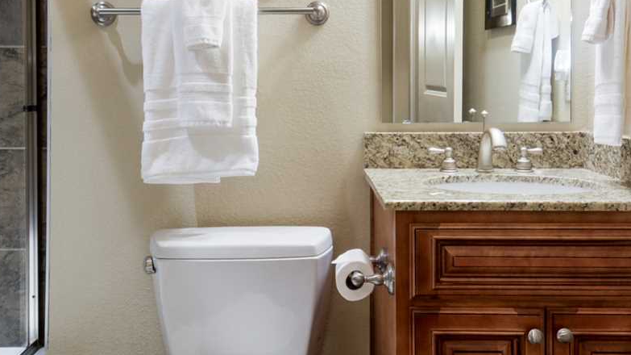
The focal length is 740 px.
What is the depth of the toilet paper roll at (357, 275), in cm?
165.5
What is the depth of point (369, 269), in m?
1.655
